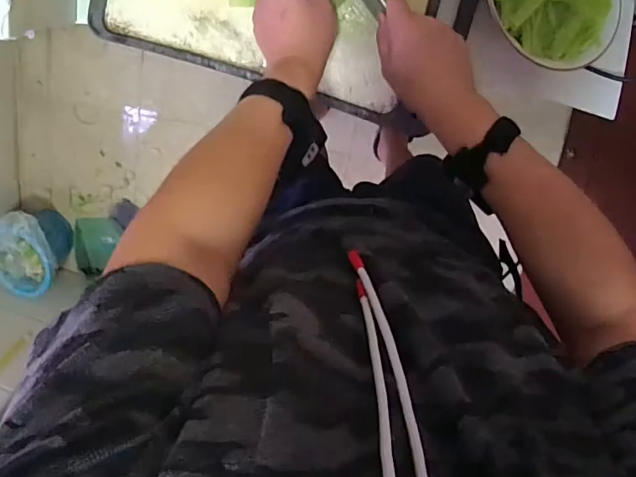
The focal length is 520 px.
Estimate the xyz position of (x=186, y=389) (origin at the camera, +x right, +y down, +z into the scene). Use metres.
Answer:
(-0.062, 0.076, 0.242)

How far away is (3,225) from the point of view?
1.229 m

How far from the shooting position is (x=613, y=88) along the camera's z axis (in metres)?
0.538

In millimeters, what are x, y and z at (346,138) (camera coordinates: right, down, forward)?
(78, -253, 1309)

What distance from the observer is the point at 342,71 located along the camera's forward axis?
54.6 centimetres

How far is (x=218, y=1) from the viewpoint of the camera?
20.31 inches

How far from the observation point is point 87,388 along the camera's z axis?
223 millimetres

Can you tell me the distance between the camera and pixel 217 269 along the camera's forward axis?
1.105 ft

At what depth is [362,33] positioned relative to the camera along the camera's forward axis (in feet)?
1.753

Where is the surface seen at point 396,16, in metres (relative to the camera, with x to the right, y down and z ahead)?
(0.081, -0.194, 0.434)

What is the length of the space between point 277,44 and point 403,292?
263 mm

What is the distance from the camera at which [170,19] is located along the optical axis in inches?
20.99

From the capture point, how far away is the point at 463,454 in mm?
233
